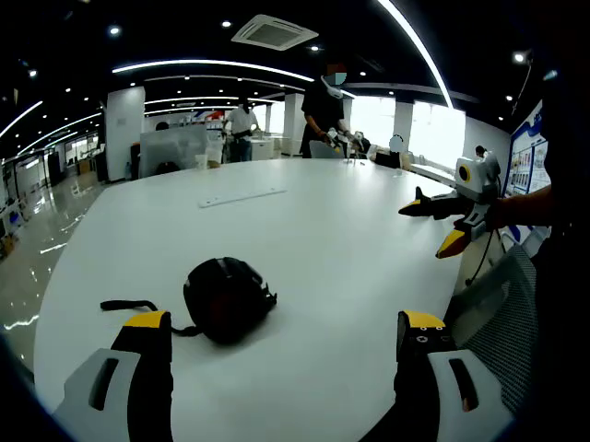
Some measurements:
Q1. How far into the scene is the tape measure seen at (228, 297), counting from the camera? Round it. Tell me briefly.
A1. Roughly 17 centimetres.

Q2. distance camera point (335, 315)
Round it. Tell me briefly.
A2. About 24 centimetres.

Q3. Who's closer to the camera, point (304, 73) or point (258, 343)? Answer in a sentence.
A3. Point (258, 343) is closest.

